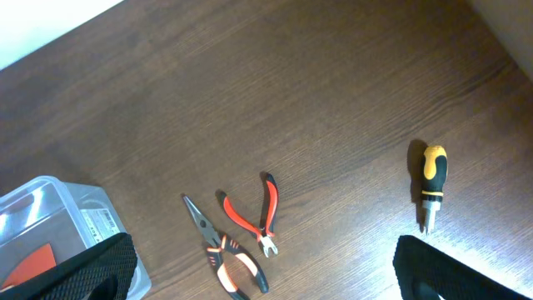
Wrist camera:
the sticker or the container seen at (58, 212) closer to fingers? From the fingertips, the nearer of the sticker and the container is the sticker.
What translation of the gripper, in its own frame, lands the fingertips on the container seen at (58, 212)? In the end effector's own frame, reaching the container seen at (58, 212) takes a move of 296 mm left, 171 mm down and 237 mm forward.
